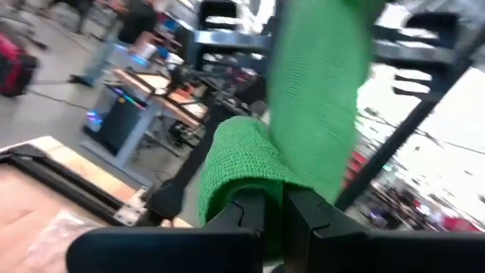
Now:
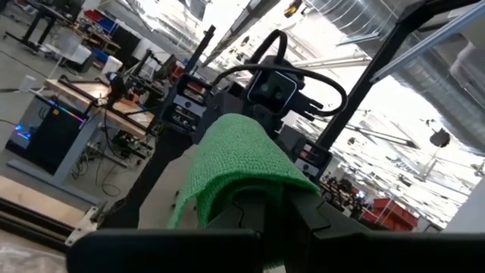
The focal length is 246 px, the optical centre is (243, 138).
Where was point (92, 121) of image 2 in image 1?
[151, 109]
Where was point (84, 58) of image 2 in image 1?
[149, 55]
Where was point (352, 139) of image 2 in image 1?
[419, 147]
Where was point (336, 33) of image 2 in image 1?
hidden
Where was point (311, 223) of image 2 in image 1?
on the gripper
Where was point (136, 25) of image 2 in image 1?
hidden
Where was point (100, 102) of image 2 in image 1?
[159, 92]
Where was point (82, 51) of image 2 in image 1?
[148, 49]
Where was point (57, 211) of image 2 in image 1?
[111, 186]
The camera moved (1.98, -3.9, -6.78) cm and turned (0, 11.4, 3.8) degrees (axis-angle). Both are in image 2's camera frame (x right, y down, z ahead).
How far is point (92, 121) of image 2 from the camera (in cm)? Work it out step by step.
In image 1: (151, 109)
Lens distortion: small
With the camera's turn undone = (151, 109) rotated by (0, -11.4, -3.8) degrees = (88, 115)
Parallax in y = 115 - 121 = -6 px, too small to triangulate
Depth ~ 204.1 cm
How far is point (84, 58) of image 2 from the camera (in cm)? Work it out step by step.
In image 1: (149, 55)
Lens distortion: small
With the camera's turn undone = (149, 55) rotated by (0, -11.4, -3.8) degrees = (81, 55)
Parallax in x = 81 - 84 = -3 px, too small to triangulate
Depth ~ 361.3 cm
